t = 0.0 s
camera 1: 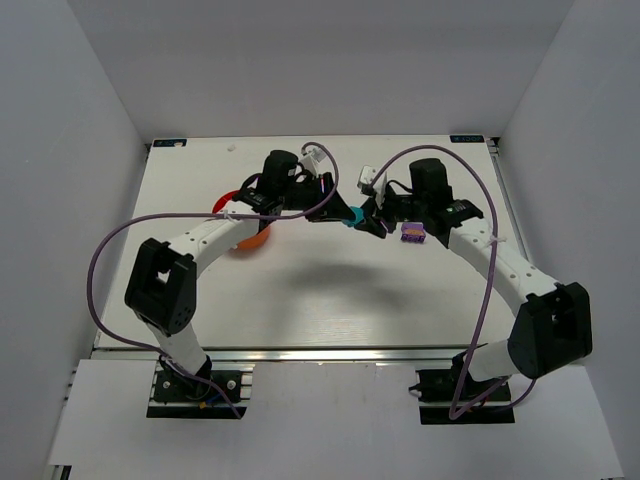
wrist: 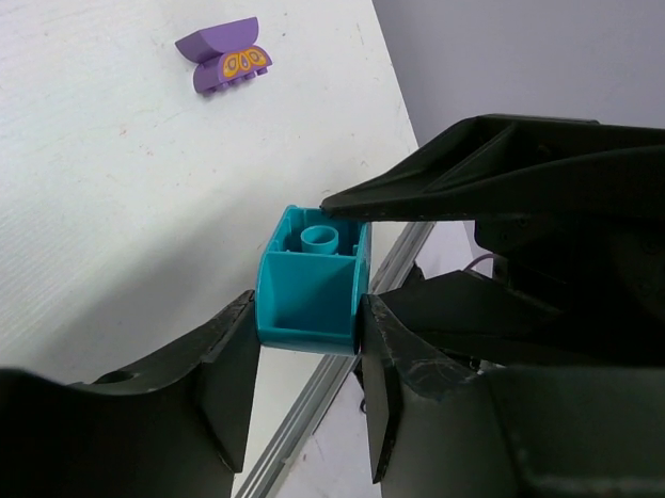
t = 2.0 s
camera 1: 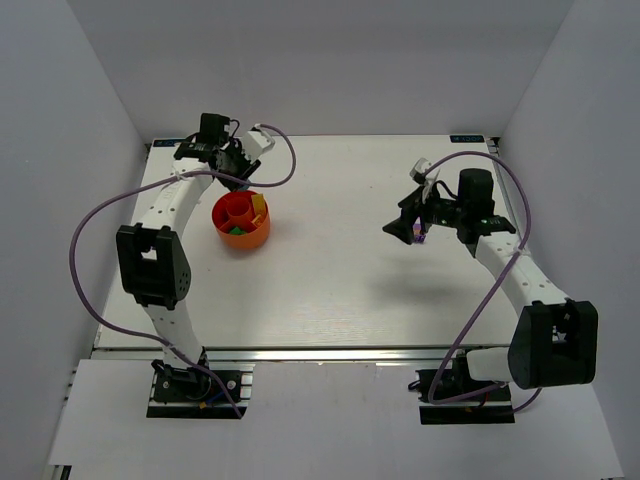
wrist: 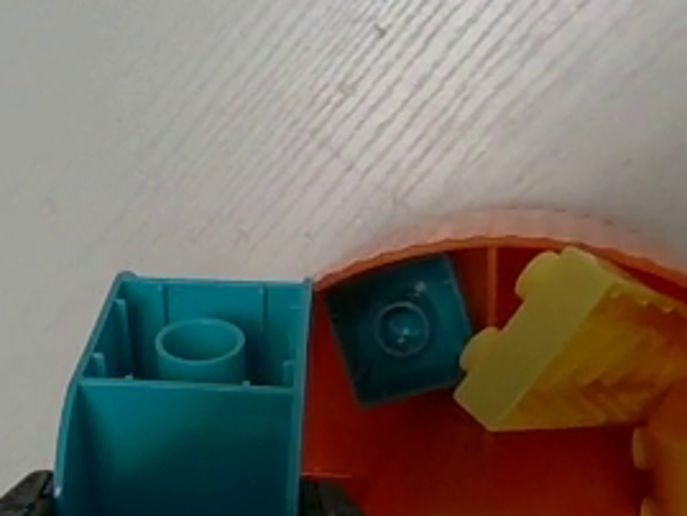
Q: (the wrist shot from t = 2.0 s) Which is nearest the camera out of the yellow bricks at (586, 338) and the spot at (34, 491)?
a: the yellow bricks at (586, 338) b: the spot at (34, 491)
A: b
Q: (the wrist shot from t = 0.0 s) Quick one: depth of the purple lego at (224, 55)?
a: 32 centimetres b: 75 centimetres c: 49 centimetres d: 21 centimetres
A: a
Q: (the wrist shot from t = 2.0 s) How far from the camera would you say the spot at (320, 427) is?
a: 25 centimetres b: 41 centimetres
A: a
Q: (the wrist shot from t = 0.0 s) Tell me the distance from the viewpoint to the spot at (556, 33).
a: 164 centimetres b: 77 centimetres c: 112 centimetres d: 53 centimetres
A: d
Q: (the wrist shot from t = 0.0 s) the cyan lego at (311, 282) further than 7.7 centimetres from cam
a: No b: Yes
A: b
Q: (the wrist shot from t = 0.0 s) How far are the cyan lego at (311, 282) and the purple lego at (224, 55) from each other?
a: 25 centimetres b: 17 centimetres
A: a
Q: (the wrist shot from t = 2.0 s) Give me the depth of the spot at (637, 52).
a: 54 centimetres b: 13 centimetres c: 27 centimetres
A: c
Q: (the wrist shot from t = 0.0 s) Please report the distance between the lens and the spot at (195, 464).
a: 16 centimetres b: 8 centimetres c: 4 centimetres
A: b
